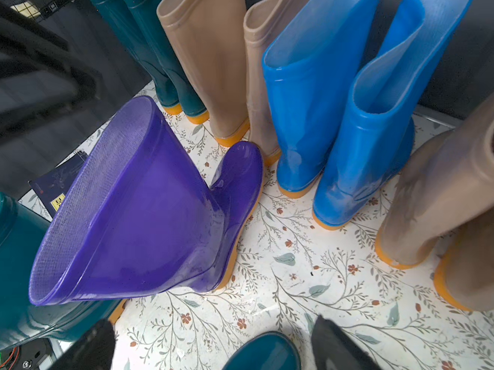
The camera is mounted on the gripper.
If a robot asked for the item further right, in the camera's view, chose wrongly, which did it take, the blue boot seen at (373, 144) or the purple boot seen at (144, 231)?
The purple boot.
If the blue boot seen at (373, 144) shifted slightly right in the frame, would the horizontal distance between the blue boot seen at (373, 144) and the purple boot seen at (144, 231) shrink?
No.
If the gripper's shell got scuffed by the back-corner beige boot seen at (441, 205), which side, left or right in the camera's view, would the scuff least likely be on?
Left.
